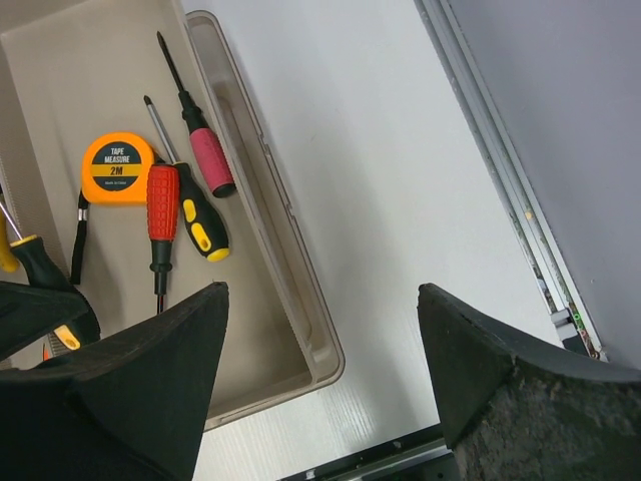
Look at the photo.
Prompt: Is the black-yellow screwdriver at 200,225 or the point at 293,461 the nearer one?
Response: Going with the black-yellow screwdriver at 200,225.

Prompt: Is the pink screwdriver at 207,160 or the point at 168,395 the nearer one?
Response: Going with the point at 168,395.

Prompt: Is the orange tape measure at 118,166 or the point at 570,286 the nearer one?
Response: Going with the orange tape measure at 118,166.

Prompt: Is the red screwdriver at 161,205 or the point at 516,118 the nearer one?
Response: Going with the red screwdriver at 161,205.

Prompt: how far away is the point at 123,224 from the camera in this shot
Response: It's roughly 31.3 cm from the lens.

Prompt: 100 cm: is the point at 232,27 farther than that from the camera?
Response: no

